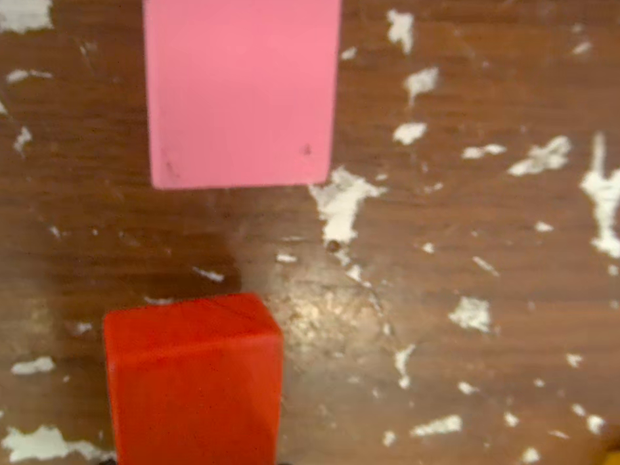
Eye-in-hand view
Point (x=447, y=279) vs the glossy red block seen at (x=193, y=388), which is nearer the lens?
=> glossy red block seen at (x=193, y=388)
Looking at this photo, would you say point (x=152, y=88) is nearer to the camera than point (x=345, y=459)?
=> Yes.
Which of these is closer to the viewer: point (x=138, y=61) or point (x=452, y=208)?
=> point (x=138, y=61)
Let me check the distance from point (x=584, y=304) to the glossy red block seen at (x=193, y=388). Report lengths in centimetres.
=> 9.1
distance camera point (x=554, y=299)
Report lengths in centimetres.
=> 11.7
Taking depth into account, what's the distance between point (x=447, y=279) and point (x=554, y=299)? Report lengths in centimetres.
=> 2.6
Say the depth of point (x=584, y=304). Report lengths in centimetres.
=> 12.0
